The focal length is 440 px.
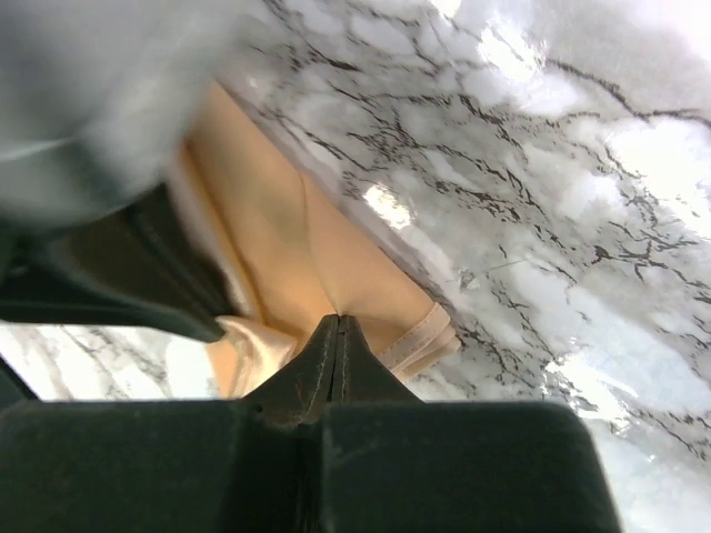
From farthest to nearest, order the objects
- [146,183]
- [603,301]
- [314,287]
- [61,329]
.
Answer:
[61,329]
[314,287]
[603,301]
[146,183]

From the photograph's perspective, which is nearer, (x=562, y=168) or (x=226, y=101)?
(x=562, y=168)

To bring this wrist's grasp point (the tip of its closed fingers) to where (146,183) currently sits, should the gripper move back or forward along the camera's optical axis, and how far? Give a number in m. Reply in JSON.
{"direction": "back", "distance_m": 0.035}

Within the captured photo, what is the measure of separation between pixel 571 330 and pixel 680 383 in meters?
0.036

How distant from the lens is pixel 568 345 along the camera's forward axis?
0.147 m

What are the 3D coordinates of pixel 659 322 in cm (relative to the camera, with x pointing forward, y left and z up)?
(13.4, -9.4, -1.7)

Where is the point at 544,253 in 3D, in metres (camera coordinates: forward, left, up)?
(0.142, -0.061, 0.005)

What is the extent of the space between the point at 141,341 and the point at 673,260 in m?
0.242

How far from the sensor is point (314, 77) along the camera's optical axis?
0.512 feet

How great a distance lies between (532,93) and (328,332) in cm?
9.4

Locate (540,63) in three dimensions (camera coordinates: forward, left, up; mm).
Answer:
(128, -54, 61)

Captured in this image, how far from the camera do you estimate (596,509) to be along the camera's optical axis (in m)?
0.029

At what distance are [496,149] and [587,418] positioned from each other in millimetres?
98

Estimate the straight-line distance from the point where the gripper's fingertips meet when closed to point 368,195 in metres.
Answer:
0.049

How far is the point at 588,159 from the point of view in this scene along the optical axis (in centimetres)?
13.0

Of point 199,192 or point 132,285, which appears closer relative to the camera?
point 132,285

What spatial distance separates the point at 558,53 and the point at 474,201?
49 mm

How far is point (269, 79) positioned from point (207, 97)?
25 millimetres

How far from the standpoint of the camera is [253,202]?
0.170 m

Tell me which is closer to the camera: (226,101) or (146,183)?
(146,183)

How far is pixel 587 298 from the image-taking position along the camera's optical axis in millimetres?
141

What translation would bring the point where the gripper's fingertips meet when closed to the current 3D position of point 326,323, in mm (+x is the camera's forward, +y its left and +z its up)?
(-14, 4, 3)

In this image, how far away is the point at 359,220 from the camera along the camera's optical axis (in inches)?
6.50

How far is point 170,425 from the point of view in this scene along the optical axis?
33 mm

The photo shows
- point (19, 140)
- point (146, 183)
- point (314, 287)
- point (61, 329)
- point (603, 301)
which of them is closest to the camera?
point (19, 140)

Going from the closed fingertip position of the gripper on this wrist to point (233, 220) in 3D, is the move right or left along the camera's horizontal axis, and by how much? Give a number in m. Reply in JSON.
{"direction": "left", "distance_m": 0.044}

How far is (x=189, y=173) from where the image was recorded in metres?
0.170
